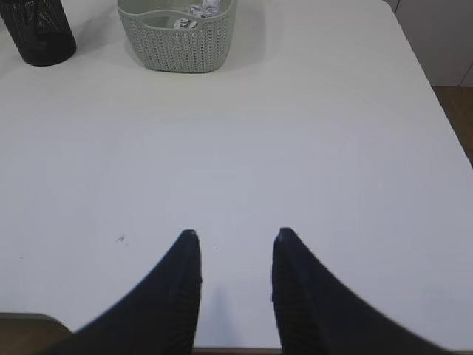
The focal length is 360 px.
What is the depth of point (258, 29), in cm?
59.9
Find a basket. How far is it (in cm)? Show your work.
Position in the image: (178, 41)
Edge pixels: (127, 36), (232, 36)
Size in pixels = 232 − 127 = 105 px
True size ≈ 14.0 cm
Depth = focal length × true size ÷ size in pixels = 360 × 14.0 ÷ 105 = 48.0 cm
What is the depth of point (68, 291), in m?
0.33
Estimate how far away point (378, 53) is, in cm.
56.0
